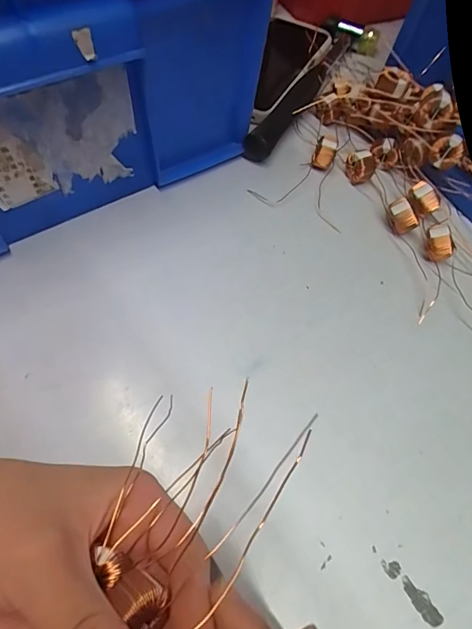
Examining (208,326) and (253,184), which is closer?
(208,326)

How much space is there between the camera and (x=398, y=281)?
28.0cm

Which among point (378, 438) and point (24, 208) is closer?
point (378, 438)

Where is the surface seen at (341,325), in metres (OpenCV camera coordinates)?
(0.071, 0.007, 0.261)

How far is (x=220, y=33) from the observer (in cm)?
23.5

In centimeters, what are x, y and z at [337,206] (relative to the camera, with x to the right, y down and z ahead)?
(8.1, -8.6, 31.1)

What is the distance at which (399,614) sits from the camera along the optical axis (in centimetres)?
18.6

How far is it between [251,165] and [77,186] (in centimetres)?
14.0

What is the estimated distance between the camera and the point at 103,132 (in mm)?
244

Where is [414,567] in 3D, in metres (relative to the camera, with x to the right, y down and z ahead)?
(0.090, 0.127, 0.196)

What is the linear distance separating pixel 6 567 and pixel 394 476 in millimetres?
187

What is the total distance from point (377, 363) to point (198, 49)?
0.220 metres

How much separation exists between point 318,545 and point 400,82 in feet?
1.062

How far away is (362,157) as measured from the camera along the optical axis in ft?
1.011

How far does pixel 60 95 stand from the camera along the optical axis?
0.210 metres

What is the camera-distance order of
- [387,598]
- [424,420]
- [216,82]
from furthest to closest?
[216,82] → [424,420] → [387,598]

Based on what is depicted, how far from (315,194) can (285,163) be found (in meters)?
0.043

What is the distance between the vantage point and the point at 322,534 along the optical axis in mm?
200

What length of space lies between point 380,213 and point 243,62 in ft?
0.498

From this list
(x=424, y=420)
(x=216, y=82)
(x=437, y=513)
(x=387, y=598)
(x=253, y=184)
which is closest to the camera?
(x=387, y=598)

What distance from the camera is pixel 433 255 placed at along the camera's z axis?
281 mm

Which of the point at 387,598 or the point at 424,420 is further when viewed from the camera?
the point at 424,420

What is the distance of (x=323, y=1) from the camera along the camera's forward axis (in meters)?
0.412
